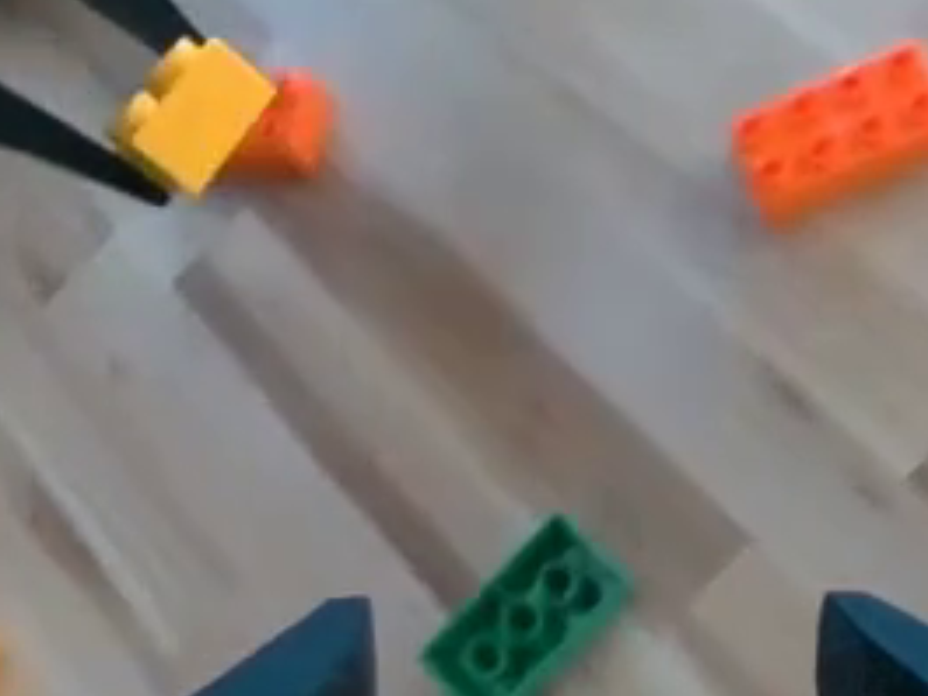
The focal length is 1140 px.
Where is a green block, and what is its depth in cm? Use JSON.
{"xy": [523, 620], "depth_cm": 35.1}
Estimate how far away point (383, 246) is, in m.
0.41
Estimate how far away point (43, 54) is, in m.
0.49
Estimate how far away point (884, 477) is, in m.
0.34
